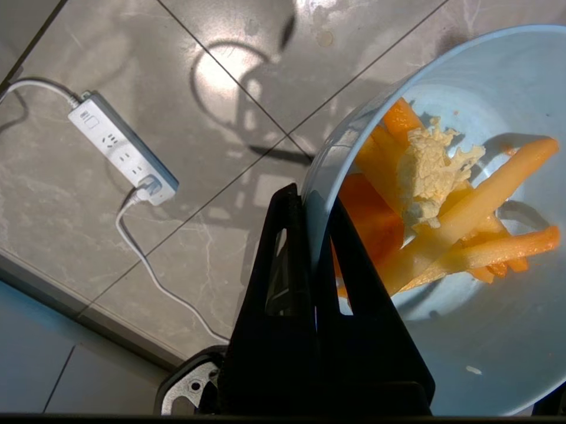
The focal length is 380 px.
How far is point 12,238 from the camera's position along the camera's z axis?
76.6 centimetres

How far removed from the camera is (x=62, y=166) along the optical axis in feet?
2.229

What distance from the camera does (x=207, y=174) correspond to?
70.5 cm

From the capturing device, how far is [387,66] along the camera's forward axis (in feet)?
2.025

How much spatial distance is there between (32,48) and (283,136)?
0.412 m

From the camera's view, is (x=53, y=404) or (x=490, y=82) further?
(x=53, y=404)

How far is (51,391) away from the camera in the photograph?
0.727m

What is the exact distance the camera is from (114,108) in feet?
2.058

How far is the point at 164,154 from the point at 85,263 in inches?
13.02

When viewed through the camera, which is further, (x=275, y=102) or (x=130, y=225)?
(x=130, y=225)

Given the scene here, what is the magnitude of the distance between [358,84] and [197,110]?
26.9 centimetres

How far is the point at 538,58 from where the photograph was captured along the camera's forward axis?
3.94 inches

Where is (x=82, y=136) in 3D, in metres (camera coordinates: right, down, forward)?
(-0.347, -0.130, 0.652)

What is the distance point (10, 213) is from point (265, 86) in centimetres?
55.6

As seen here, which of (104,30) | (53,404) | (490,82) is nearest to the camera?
(490,82)

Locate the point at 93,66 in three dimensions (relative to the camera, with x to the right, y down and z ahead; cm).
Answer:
(-29.8, -22.8, 59.2)

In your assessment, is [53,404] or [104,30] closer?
[104,30]

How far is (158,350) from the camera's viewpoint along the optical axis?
994 mm

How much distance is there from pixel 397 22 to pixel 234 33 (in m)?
0.246

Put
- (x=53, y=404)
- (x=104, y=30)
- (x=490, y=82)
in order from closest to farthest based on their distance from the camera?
(x=490, y=82), (x=104, y=30), (x=53, y=404)

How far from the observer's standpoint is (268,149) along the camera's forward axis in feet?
2.252

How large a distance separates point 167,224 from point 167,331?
0.342 m

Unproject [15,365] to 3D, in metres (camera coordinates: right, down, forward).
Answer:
(-0.505, 0.290, 0.698)
